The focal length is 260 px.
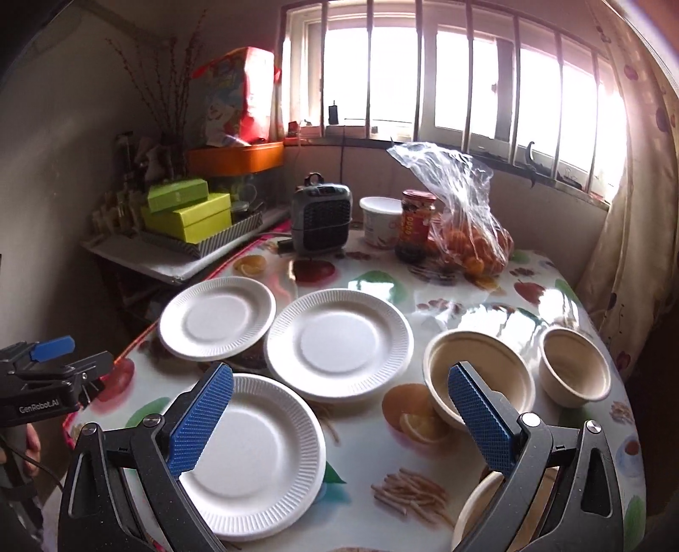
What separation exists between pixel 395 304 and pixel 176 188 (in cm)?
52.8

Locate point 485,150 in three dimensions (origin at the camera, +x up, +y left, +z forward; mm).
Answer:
(392, -418, 581)

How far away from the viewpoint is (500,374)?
0.793 ft

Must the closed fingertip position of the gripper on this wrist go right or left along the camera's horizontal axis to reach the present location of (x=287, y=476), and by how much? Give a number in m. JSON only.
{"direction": "left", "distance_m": 0.045}

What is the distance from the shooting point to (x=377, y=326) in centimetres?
32.9

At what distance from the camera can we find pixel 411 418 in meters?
0.230

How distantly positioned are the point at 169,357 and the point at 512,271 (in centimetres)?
65.3

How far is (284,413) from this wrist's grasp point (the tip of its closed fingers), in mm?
140

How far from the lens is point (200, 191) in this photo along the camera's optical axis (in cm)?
50.7

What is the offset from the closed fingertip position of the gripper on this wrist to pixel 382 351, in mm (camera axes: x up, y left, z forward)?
(-37, -50, 167)

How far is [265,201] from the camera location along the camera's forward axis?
0.754 metres

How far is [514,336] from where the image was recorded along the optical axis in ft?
1.061

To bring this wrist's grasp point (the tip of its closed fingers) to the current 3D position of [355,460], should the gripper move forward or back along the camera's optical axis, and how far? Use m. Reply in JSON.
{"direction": "forward", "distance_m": 0.066}

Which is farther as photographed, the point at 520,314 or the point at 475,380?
the point at 520,314

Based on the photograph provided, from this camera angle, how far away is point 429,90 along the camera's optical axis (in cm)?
56.4

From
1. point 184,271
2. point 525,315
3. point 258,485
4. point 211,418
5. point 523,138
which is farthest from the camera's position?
point 523,138

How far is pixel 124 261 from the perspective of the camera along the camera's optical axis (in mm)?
519

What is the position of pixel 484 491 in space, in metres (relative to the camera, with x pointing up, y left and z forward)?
(-0.144, -0.104, 0.121)

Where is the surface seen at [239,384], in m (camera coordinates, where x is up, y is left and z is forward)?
(-0.101, 0.105, 0.249)

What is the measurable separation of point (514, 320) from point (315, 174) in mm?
450

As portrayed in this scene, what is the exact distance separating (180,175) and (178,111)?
0.259 meters

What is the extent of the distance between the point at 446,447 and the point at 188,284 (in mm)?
544

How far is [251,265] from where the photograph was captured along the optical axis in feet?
1.548

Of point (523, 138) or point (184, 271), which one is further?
point (523, 138)

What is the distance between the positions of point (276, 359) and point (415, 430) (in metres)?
0.168

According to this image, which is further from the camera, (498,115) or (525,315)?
(498,115)

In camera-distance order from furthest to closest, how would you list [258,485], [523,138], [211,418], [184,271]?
[523,138]
[184,271]
[258,485]
[211,418]
